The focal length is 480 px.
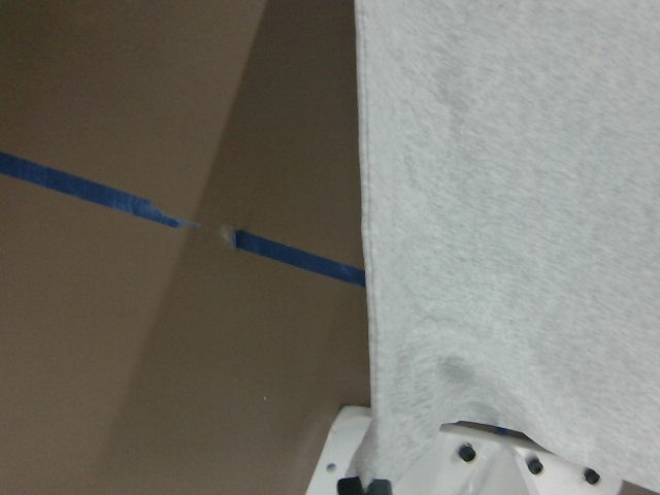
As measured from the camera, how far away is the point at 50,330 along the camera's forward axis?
0.252 m

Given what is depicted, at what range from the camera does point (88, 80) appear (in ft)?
0.757

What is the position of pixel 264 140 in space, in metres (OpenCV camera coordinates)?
(-0.036, -0.059, 0.258)

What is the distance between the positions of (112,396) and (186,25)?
202mm

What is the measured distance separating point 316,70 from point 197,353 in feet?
0.559

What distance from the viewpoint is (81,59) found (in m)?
0.228

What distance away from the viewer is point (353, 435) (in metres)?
0.292

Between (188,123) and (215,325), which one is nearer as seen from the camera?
(188,123)

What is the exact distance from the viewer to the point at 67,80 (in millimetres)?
229

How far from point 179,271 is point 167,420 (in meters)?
0.090

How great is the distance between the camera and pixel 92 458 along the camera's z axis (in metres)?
0.274

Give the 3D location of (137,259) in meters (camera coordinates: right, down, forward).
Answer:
(-0.102, 0.005, 0.254)

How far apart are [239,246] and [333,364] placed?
0.311 ft

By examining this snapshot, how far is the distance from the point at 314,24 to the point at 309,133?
0.183ft

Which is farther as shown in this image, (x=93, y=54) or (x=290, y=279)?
(x=290, y=279)

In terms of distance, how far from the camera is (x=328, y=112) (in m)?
0.263

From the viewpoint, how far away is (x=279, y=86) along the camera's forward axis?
25.4cm

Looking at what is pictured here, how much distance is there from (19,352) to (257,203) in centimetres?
14.7

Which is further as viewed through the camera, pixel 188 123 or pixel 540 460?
pixel 540 460

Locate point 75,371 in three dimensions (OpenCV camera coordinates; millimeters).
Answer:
(-138, 66, 260)

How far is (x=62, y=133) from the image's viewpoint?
23.3 centimetres
